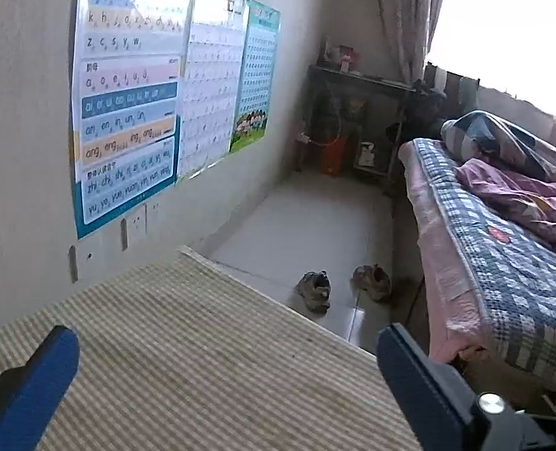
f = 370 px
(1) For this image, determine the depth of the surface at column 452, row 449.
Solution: Around 2.6 in.
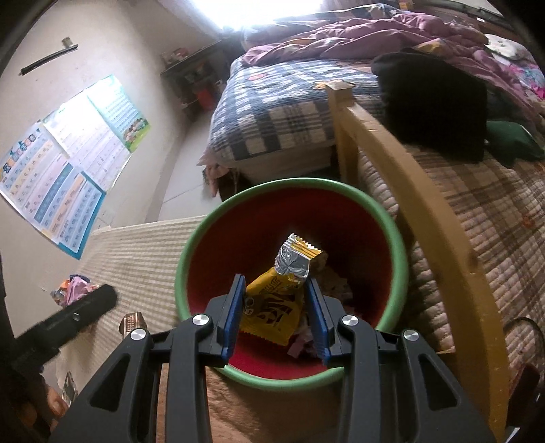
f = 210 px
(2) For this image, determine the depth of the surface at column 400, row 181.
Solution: Around 6.5 in.
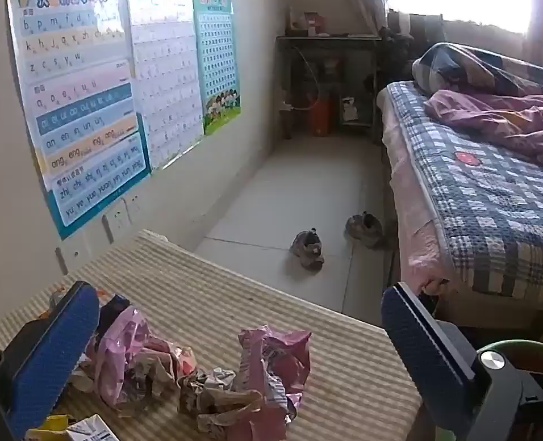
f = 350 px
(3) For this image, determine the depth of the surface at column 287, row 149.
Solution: Around 88.8 in.
